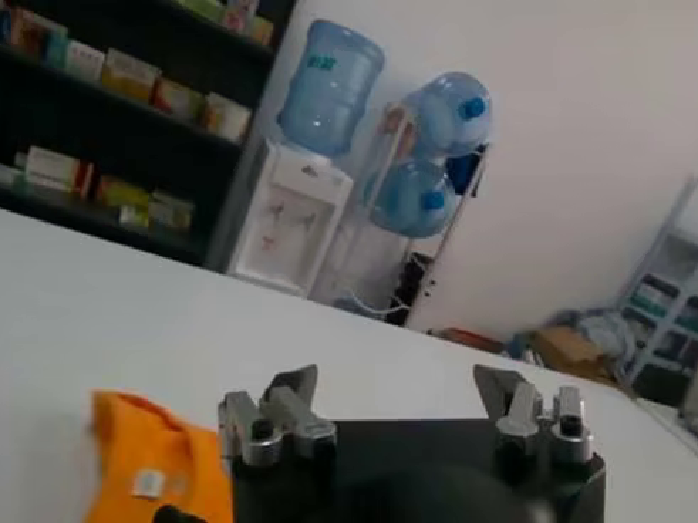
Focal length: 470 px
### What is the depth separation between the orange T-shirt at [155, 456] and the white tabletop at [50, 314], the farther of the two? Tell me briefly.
Approximately 0.4 feet.

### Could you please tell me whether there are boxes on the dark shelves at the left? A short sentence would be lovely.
Yes, there are boxes on the dark shelves.

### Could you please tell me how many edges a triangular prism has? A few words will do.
Nine edges

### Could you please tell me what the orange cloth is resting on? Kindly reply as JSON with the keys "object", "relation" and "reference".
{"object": "orange cloth", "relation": "on", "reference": "white tabletop"}

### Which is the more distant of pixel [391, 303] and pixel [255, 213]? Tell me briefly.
Pixel [391, 303] is further.

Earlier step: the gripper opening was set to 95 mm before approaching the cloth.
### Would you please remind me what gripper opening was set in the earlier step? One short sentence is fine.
The gripper opening was set to 95 mm.

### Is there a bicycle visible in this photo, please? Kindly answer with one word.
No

